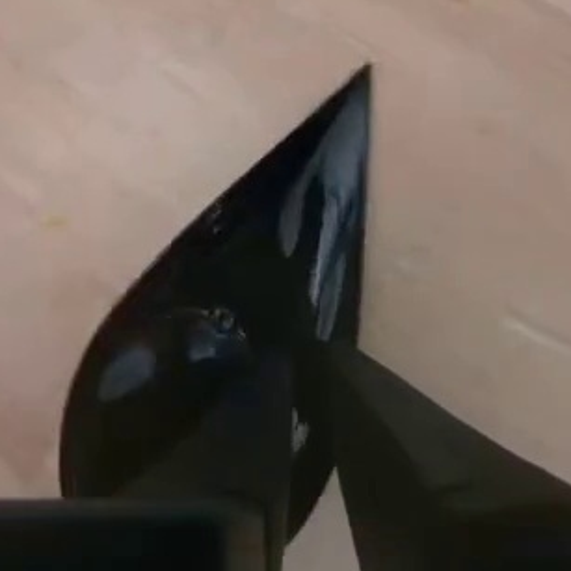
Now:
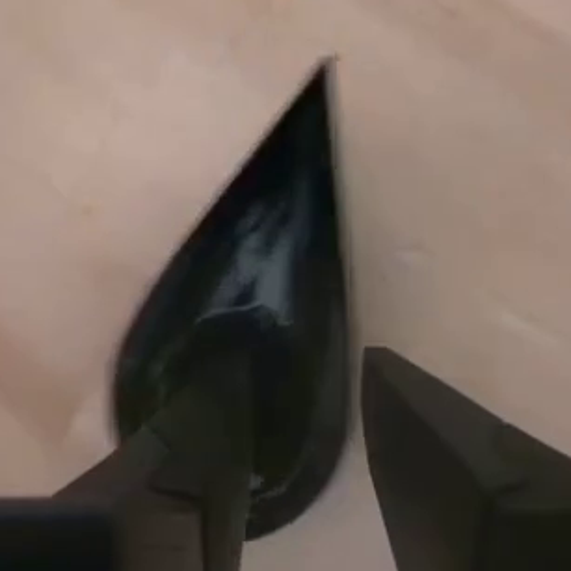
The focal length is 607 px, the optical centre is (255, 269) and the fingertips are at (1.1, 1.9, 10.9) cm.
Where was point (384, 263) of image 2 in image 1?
[380, 268]
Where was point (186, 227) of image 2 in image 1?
[170, 238]
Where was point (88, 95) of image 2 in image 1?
[52, 99]
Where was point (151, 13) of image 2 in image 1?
[120, 8]
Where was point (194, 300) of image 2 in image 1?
[173, 313]
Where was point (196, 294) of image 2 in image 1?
[176, 307]
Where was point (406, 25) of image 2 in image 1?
[402, 7]
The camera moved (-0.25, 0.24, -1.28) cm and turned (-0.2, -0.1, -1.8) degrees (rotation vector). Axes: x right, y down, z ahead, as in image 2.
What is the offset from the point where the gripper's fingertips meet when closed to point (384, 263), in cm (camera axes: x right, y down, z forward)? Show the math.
Match in image 1: (380, 268)
Lens distortion: small
Corrected for the turn = (380, 268) rotated by (0.2, 0.1, 1.8) degrees = (381, 270)
Disparity in y = 270 - 263 = 7 px, too small to triangulate
Depth by eye: about 12.5 cm
Right of the camera = (x - centre x) * depth / focal length = (384 - 255) * 12.5 / 607 = 2.7 cm
Down from the camera = (y - centre y) * depth / focal length = (263 - 269) * 12.5 / 607 = -0.1 cm
Offset = (right, down, depth) - fingertips = (2.7, -0.1, 12.5) - (1.1, 1.9, 10.9) = (1.6, -2.0, 1.6) cm
Is that point where the fingertips would close? no
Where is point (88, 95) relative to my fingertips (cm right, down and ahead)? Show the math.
Match in image 1: (52, 99)
Lens distortion: small
Corrected for the turn = (52, 99) rotated by (0.2, 0.1, 1.8) degrees = (58, 91)
Disparity in x = 58 - 88 = -30 px
Pixels from centre = 58 - 255 = -197 px
Depth = (focal length * move right - pixels from centre * move ahead) / disparity = (607 * (-0.25) - (-197) * (-1.28)) / (-30) = (-151.75 - 252.16) / (-30) = -403.91 / (-30) = 13.5 cm
Right of the camera = (x - centre x) * depth / focal length = (88 - 255) * 13.5 / 607 = -3.7 cm
Down from the camera = (y - centre y) * depth / focal length = (95 - 269) * 13.5 / 607 = -3.9 cm
Offset = (right, down, depth) - fingertips = (-3.7, -3.9, 13.5) - (1.1, 1.9, 10.9) = (-4.8, -5.8, 2.6) cm
Is that point where the fingertips would close? no
